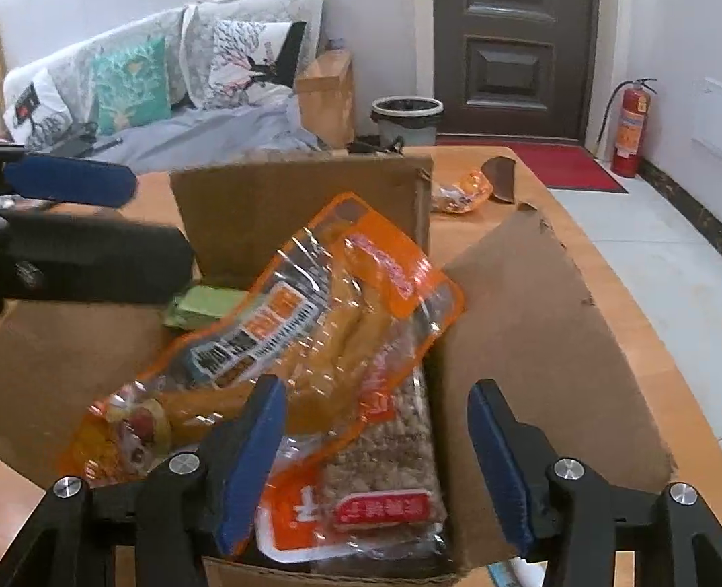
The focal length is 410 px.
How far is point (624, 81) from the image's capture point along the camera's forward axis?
158.6 centimetres

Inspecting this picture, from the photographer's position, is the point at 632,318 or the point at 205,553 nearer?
the point at 205,553

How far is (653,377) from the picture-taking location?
0.959 ft

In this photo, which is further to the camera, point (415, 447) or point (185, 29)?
point (185, 29)

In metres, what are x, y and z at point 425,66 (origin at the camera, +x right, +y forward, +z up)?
(0.286, 1.636, 1.007)

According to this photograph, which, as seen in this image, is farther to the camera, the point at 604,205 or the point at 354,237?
the point at 604,205

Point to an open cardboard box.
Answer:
(305, 206)

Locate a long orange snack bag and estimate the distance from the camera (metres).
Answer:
(305, 321), 0.170 metres

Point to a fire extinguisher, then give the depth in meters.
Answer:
[631, 130], 1.554 meters

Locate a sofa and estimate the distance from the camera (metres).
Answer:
(204,137), 1.218 metres

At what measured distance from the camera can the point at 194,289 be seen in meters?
0.217

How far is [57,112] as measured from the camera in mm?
1448

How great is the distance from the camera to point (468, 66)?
1.811 meters

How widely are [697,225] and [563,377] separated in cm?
186.4

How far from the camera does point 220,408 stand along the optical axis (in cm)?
13.5

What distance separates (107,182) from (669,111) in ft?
6.935

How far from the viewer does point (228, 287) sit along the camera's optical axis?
0.232m

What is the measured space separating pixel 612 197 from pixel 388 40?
1205mm

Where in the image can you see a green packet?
(204, 304)

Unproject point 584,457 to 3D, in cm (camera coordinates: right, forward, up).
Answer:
(6.5, 10.2, -4.8)

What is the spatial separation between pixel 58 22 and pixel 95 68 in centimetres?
51.4

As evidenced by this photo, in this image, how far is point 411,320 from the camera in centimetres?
18.4
